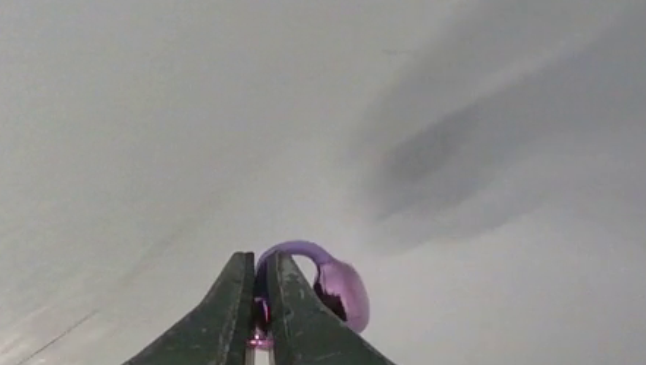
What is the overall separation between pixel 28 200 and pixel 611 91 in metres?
0.162

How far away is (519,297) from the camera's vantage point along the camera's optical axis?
173 mm

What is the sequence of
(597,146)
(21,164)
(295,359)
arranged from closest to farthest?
(295,359)
(597,146)
(21,164)

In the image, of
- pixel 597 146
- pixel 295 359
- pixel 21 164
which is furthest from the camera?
pixel 21 164

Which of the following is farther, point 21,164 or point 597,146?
point 21,164

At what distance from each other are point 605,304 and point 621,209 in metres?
0.027

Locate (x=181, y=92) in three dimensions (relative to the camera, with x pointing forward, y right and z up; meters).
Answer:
(0.168, -0.038, 0.024)

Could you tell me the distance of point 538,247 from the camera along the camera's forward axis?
0.552ft

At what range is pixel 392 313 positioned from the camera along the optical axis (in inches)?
7.07

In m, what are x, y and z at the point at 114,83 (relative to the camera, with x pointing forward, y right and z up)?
(0.169, -0.058, 0.027)

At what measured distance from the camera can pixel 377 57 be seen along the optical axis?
0.159 metres

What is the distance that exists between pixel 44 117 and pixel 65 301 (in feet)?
0.197

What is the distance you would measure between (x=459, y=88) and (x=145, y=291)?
0.109m

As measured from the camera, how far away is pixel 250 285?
0.387 ft

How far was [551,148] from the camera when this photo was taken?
0.526 ft

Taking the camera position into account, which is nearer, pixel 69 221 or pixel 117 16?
pixel 117 16

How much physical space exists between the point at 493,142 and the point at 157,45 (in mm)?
90

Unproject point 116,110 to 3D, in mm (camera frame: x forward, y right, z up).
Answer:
(172, -58, 20)

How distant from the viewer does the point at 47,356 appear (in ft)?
0.661

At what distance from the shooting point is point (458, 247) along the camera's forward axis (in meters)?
0.171

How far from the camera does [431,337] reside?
180mm
